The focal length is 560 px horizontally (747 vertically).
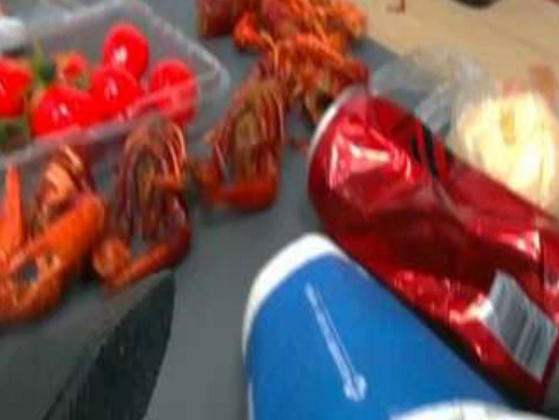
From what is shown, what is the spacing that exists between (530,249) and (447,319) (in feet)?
0.140

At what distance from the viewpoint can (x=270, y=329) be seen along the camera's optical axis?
0.187 meters

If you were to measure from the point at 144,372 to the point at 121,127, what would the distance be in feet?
0.718

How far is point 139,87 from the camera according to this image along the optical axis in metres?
0.342

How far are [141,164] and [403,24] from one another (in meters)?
0.314

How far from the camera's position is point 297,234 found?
1.039 feet

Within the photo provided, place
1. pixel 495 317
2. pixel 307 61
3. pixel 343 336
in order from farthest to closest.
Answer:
1. pixel 307 61
2. pixel 495 317
3. pixel 343 336

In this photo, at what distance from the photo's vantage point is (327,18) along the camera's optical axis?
0.454m

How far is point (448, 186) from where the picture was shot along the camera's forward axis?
0.252 metres

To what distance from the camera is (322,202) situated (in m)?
0.281

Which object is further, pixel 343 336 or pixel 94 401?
pixel 343 336

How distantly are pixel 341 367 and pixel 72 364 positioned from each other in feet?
0.273

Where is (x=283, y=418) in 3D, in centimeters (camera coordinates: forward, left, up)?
(15.8, -0.1, -4.4)

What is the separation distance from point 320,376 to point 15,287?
0.149m

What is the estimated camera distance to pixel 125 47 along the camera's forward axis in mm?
372

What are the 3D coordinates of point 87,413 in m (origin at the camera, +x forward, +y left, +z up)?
(0.087, 0.029, -0.023)

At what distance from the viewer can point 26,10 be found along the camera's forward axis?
44.5 cm

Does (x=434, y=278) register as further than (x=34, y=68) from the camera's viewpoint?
No

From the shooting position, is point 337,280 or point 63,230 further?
point 63,230

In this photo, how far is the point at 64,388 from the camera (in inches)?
3.37

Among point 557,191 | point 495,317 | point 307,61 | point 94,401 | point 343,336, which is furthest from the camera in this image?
point 307,61

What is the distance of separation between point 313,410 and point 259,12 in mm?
331

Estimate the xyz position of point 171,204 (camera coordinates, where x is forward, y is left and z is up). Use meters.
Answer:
(0.295, 0.054, 0.002)
